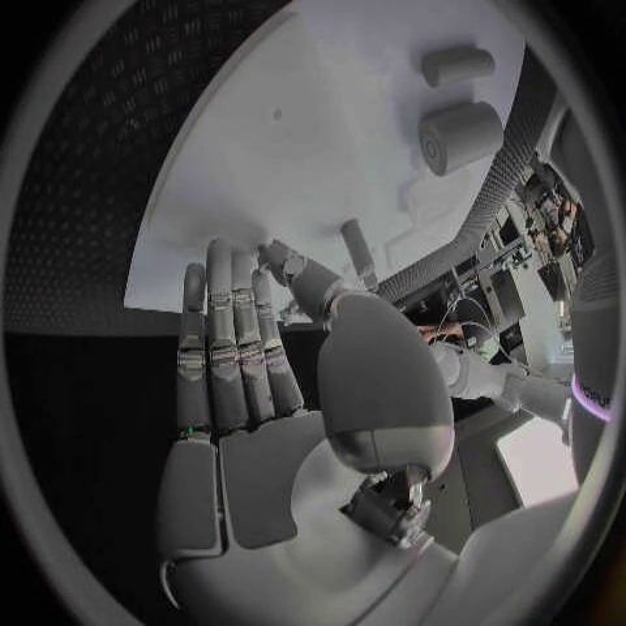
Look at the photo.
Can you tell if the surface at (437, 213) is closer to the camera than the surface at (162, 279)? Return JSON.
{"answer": false}

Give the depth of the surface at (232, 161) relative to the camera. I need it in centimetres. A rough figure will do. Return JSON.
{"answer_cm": 8}

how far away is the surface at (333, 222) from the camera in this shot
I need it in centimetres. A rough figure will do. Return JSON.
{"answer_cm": 15}

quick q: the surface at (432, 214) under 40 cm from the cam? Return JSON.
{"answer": true}

